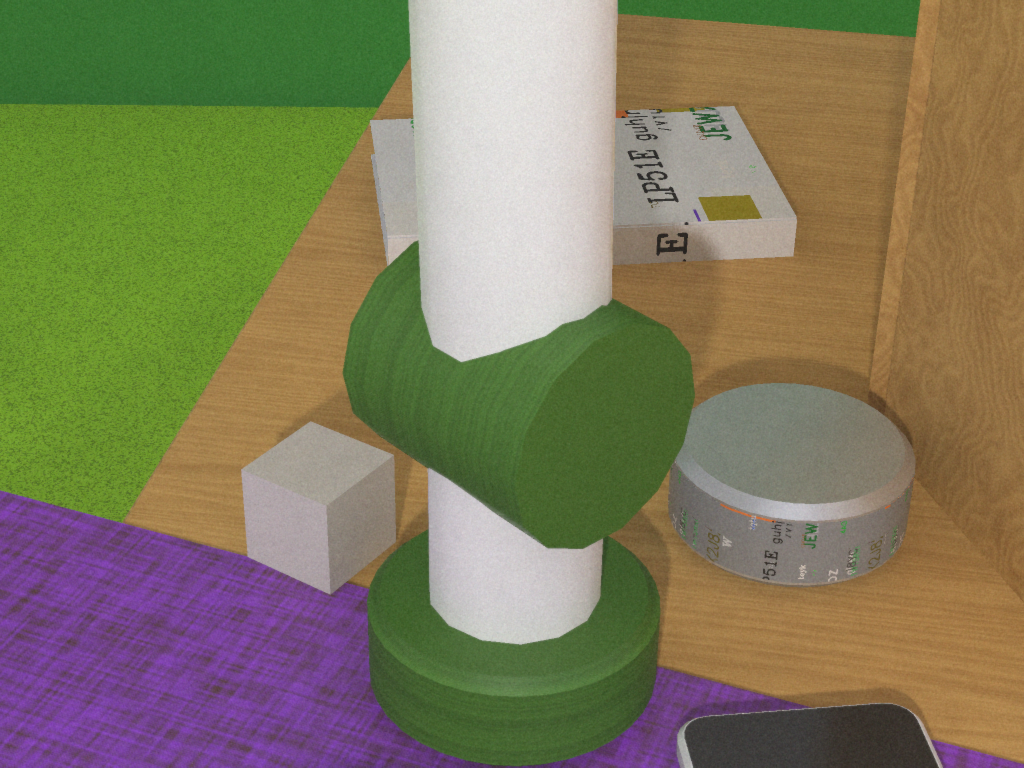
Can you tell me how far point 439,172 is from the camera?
0.49 metres

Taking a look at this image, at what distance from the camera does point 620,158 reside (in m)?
0.90

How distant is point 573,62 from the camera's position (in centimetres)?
47.0

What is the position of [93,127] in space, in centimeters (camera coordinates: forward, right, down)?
(292.3, -64.7, -39.6)

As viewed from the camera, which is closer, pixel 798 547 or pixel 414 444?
pixel 414 444

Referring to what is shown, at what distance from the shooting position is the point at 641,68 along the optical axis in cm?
104.3

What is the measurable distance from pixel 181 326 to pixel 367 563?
1795 millimetres

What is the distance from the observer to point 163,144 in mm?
2873

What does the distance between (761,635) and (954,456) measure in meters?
0.11

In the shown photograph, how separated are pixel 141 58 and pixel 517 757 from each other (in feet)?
8.34

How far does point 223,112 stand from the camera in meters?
2.98

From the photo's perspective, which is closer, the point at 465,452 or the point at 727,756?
the point at 465,452

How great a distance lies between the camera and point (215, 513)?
681mm

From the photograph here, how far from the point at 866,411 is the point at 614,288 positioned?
17.8cm

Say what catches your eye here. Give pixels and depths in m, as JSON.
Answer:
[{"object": "block", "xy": [319, 506], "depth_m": 0.622}]

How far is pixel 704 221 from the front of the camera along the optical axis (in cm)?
84.2

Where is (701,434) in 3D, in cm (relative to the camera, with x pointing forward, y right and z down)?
(66.6, 6.7, 1.8)

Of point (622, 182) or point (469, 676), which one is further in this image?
point (622, 182)
